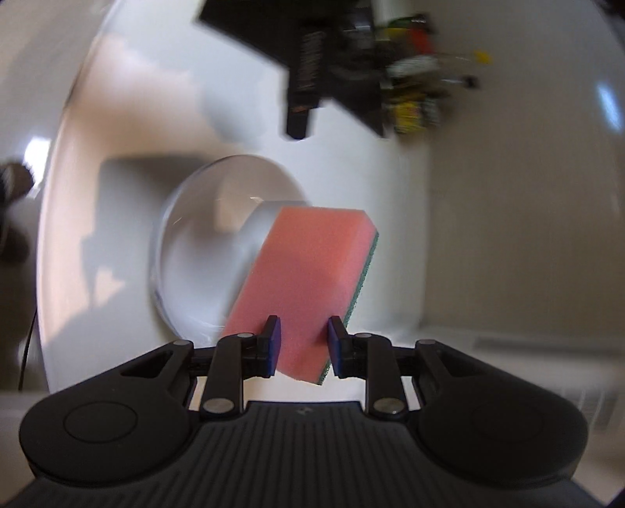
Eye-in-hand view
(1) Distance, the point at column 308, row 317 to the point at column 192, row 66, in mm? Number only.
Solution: 250
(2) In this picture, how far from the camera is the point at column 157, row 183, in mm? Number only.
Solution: 215
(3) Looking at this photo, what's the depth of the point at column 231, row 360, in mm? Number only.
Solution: 78
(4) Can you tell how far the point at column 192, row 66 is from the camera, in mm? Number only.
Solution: 221
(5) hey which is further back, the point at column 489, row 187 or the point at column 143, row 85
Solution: point at column 489, row 187
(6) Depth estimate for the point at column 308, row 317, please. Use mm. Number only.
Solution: 142
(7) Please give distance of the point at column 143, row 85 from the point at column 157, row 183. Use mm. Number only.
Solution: 91
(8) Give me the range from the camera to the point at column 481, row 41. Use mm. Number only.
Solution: 431
